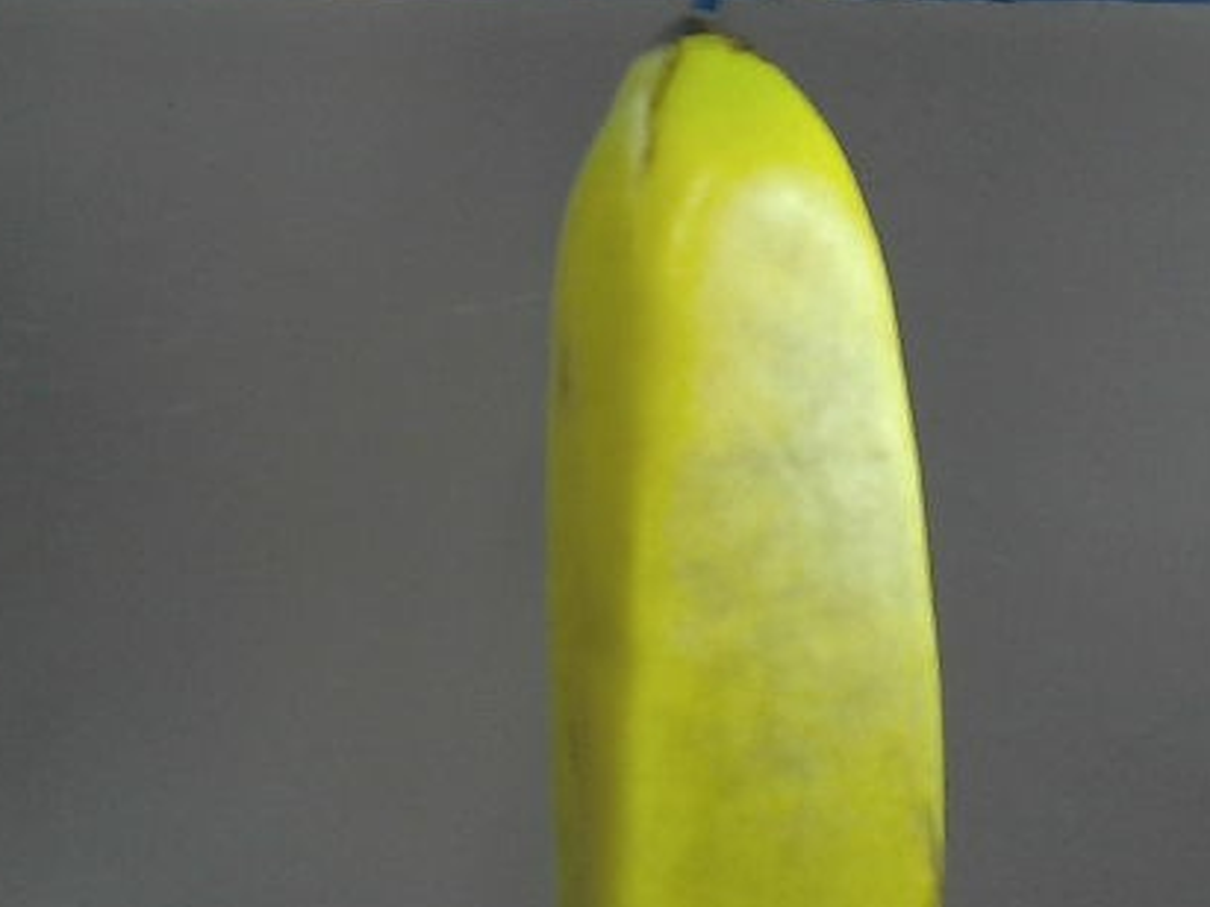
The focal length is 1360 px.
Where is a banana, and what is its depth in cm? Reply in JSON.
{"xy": [743, 628], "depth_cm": 11.9}
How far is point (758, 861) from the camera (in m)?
0.119
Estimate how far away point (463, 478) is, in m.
0.480
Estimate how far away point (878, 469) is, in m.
0.122
